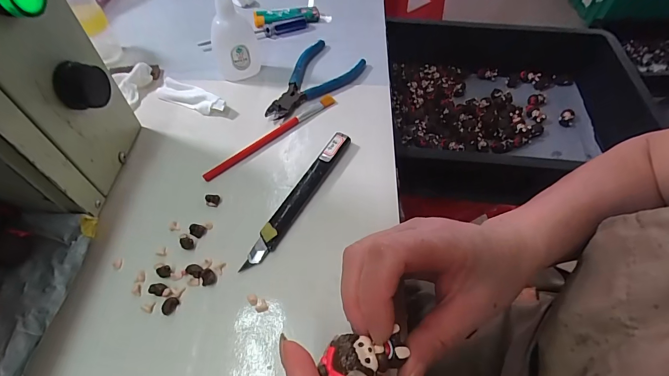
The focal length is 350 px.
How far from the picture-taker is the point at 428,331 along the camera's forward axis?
0.18 metres

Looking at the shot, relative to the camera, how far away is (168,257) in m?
0.25

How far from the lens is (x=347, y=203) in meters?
0.28

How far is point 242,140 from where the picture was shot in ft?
1.06

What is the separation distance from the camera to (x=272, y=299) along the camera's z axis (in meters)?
0.24

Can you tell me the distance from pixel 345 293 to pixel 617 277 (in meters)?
0.15

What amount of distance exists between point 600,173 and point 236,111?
0.33 metres

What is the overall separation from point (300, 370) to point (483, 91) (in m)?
0.77

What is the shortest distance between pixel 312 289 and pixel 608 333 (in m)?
0.17

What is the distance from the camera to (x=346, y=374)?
0.16m

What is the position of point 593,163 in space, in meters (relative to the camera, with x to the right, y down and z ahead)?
(0.232, -0.022, 0.316)

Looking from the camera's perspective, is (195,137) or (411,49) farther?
(411,49)

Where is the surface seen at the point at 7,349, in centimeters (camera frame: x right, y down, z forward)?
(-19.1, 9.4, 20.5)

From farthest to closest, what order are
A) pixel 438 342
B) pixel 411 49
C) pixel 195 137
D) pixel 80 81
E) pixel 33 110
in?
pixel 411 49, pixel 195 137, pixel 80 81, pixel 33 110, pixel 438 342

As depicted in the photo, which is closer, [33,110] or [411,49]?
[33,110]

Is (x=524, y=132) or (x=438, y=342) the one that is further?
(x=524, y=132)

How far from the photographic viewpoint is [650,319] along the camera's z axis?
0.574 feet

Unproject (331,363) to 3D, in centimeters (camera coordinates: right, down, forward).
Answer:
(-0.2, 8.4, 16.7)

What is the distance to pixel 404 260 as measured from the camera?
17.0 centimetres

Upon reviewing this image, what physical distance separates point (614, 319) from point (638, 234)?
0.171 ft

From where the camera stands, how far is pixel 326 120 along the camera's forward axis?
337mm

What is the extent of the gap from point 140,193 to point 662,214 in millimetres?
355

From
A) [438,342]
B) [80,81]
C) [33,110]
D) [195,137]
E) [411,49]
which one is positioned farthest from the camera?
[411,49]
